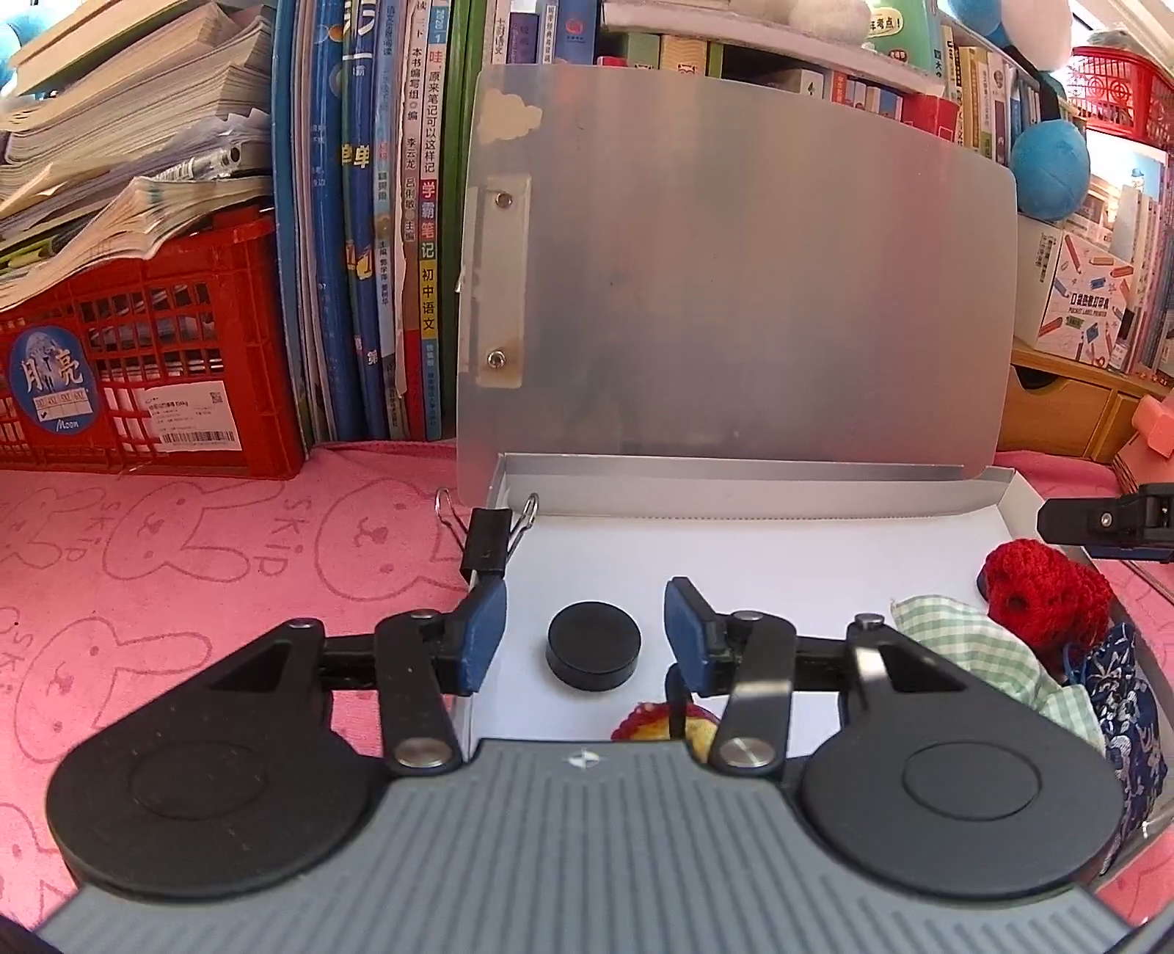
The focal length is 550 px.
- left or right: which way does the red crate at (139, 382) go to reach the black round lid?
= right
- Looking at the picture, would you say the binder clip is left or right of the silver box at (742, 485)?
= left
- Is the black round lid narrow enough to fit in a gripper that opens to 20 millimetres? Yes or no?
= No.
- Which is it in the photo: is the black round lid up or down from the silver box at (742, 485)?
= down
